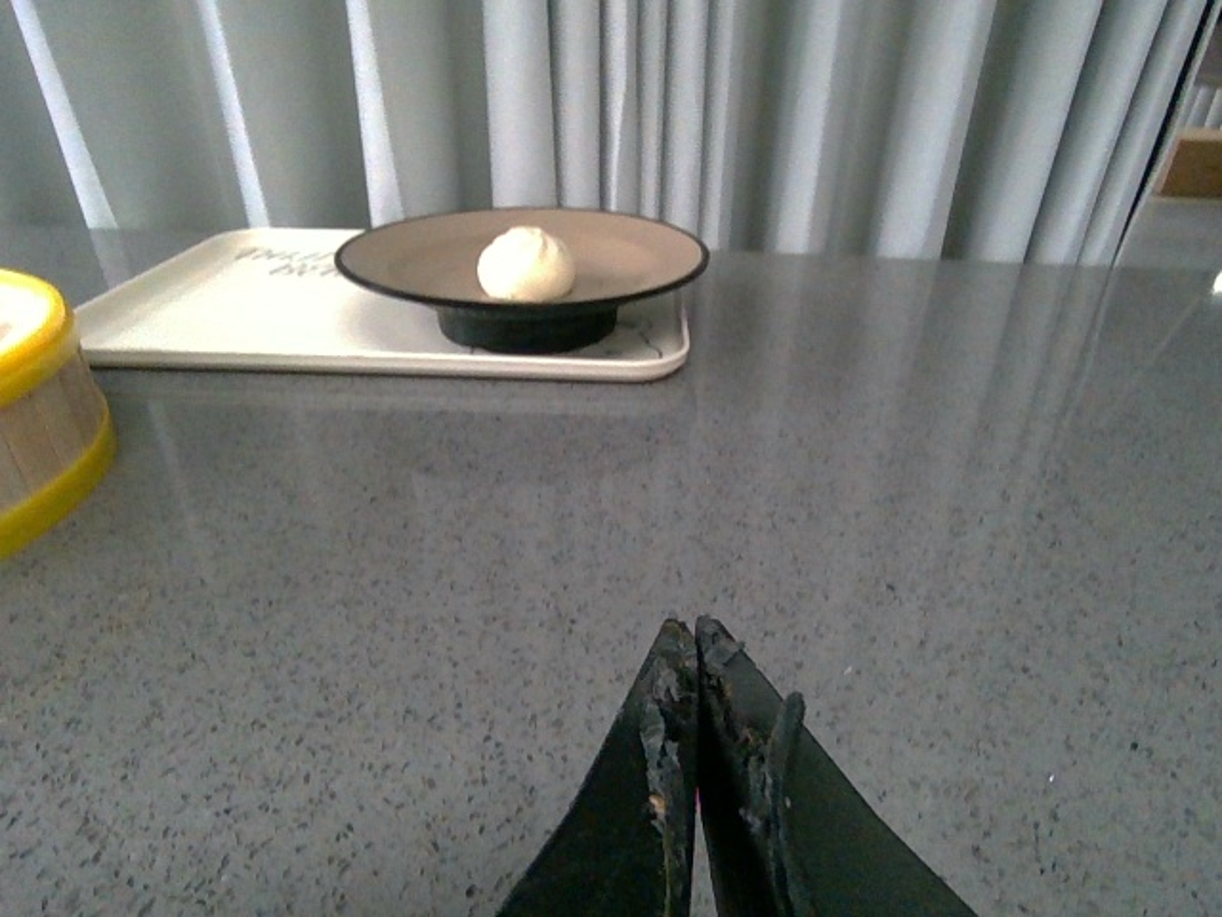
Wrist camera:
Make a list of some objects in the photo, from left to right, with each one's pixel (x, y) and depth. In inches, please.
yellow and wooden container: [56, 426]; 11.8 in
cream tray: [247, 298]; 21.0 in
cream round ball: [527, 264]; 17.5 in
brown and black bowl: [621, 258]; 20.4 in

